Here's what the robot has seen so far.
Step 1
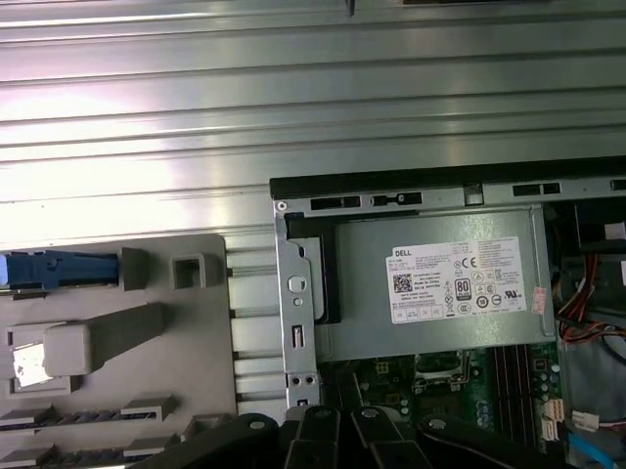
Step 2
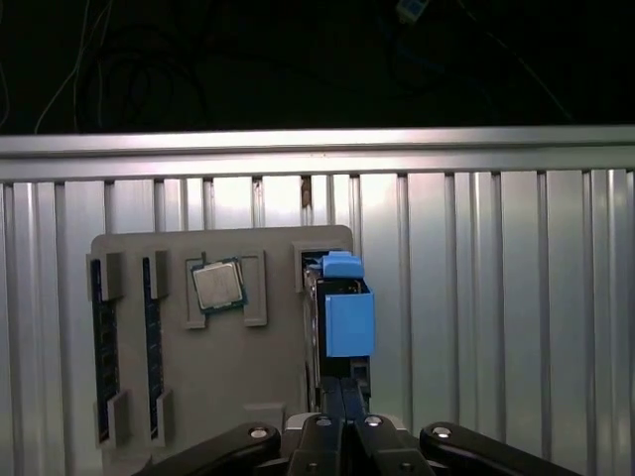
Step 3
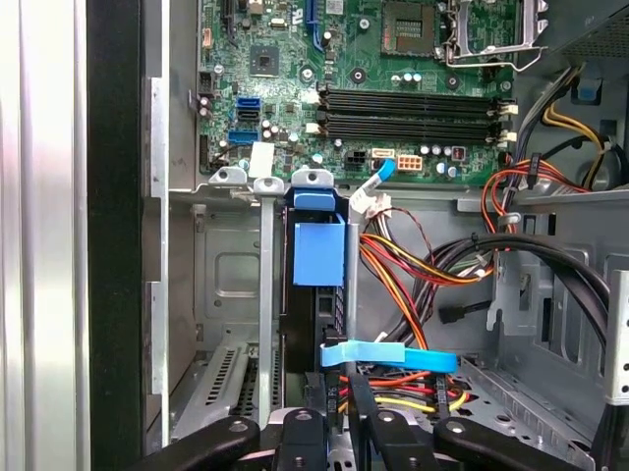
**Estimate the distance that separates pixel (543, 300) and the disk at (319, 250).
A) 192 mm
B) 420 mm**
A)

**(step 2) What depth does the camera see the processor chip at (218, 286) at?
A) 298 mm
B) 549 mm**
A)

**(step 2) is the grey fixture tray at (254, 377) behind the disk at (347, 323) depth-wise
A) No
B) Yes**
B)

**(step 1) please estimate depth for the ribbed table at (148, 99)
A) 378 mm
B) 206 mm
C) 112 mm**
A)

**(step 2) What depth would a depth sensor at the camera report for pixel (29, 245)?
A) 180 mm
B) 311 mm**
B)

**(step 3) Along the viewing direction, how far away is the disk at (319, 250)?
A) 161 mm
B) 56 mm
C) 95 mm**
A)

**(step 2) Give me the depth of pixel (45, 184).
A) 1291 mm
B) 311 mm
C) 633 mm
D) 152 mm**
B)

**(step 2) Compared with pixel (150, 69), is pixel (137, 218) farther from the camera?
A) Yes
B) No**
B)

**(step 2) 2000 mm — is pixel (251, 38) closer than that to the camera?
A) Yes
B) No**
A)

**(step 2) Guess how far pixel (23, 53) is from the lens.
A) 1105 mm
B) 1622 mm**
A)

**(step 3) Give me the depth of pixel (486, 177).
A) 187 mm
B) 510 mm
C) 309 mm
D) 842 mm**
C)

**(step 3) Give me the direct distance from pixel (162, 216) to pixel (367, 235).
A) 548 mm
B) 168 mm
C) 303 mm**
B)

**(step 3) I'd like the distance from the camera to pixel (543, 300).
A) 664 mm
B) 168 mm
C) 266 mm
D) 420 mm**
C)

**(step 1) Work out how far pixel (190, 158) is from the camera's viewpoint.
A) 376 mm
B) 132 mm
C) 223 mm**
A)

